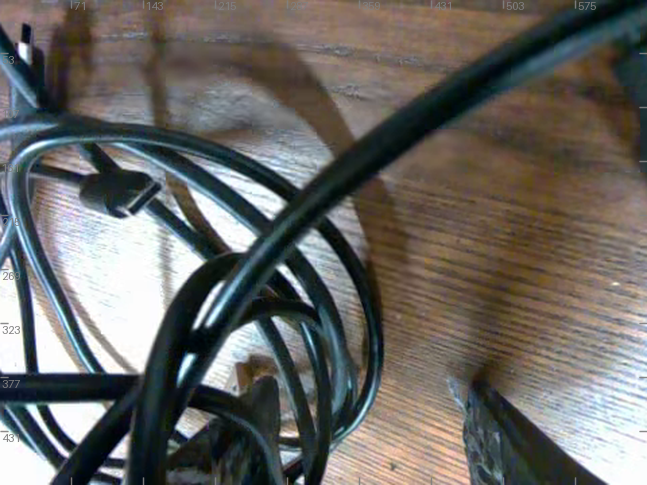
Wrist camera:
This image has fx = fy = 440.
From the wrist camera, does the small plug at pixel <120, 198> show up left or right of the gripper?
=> left
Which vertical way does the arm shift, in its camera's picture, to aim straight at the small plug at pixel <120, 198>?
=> up
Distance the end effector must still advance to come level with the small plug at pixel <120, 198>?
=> about 0.021 m
